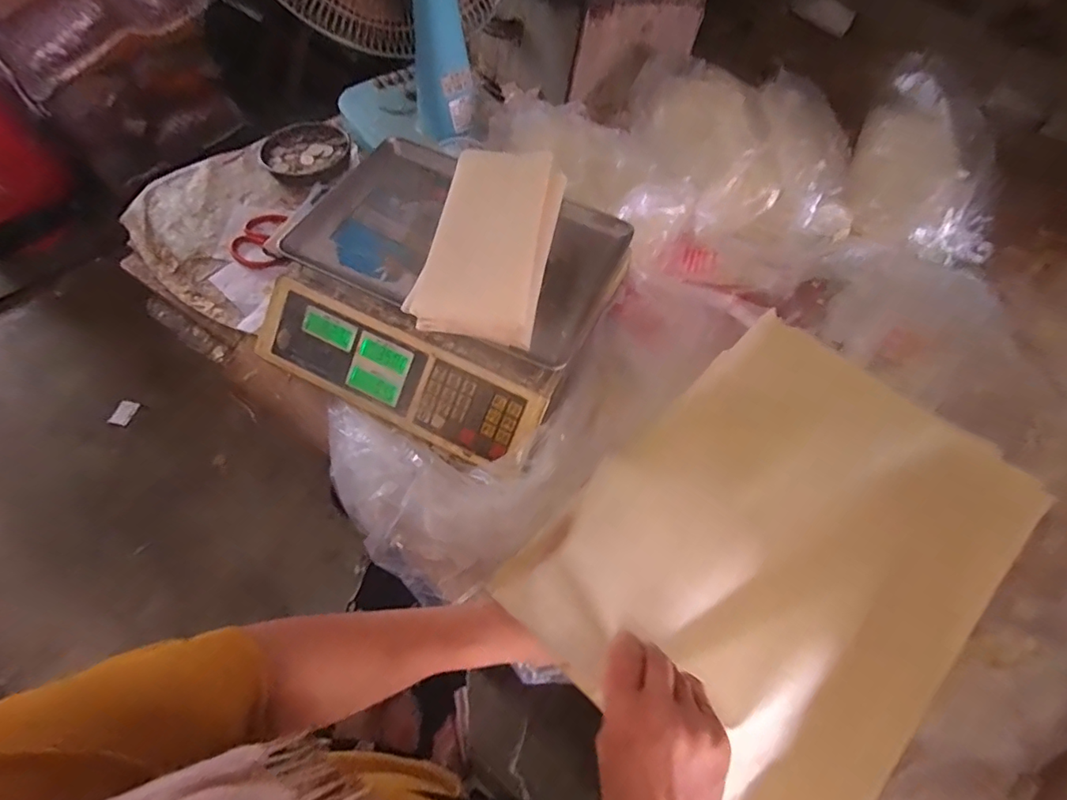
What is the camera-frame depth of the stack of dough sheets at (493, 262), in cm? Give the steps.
Opposite edges: (505, 152), (463, 335)
Real size parallel to the image plane ≈ 20.0 cm
Size in the image = √((505 - 463)² + (335 - 152)²) = 188 px
Focal length ≈ 510 px
Distance from the camera = focal length · real size / size in the image = 510 · 20.0 / 188 = 54.3 cm
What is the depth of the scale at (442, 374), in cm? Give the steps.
Opposite edges: (287, 222), (568, 368)
Real size parallel to the image plane ≈ 36.7 cm
Size in the image = √((568 - 287)² + (368 - 222)²) = 317 px
Distance from the camera = focal length · real size / size in the image = 510 · 36.7 / 317 = 59.0 cm
